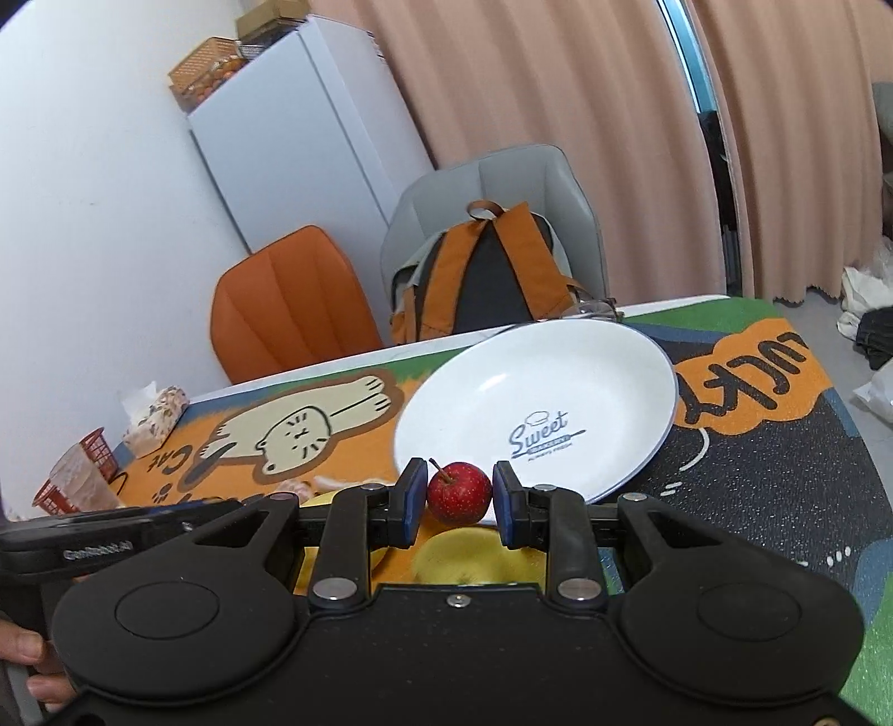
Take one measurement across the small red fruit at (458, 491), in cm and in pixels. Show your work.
Actual size ≈ 2.1 cm
Edges: (456, 526), (461, 462)
Size in the image = √((461 − 456)² + (526 − 462)²) = 64 px
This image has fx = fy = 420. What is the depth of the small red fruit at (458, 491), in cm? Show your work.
Depth = focal length × actual size ÷ size in the image = 420 × 2.1 ÷ 64 = 13.8 cm
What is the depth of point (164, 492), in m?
0.46
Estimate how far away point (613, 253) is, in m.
1.39
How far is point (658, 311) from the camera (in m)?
0.39
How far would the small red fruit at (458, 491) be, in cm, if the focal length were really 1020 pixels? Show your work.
Depth = focal length × actual size ÷ size in the image = 1020 × 2.1 ÷ 64 = 33.5 cm
